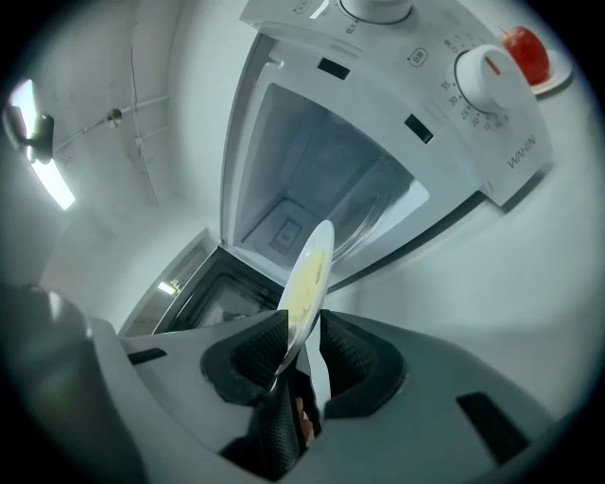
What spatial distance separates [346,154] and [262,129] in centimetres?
25.4

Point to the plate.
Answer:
(307, 279)

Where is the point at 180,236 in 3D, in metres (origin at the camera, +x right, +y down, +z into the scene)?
(-1.883, -0.060, 1.812)

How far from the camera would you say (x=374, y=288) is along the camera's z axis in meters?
0.177

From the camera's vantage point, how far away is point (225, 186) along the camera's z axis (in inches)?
7.02

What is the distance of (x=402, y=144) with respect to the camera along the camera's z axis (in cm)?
8.9

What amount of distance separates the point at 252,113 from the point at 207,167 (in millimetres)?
1877

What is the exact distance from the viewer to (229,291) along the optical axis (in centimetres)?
26.2

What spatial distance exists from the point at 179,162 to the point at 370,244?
99.35 inches

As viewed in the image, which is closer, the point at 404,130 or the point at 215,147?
the point at 404,130

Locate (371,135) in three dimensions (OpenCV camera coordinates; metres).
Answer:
(0.056, -0.086, 0.095)

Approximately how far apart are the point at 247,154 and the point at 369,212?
17.5 centimetres

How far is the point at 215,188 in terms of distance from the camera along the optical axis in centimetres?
164.8

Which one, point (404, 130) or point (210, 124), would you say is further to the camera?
point (210, 124)

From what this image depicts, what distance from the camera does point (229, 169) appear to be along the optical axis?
0.516 feet

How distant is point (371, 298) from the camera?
6.77 inches

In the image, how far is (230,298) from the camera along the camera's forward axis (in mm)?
258

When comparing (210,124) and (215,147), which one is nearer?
(210,124)
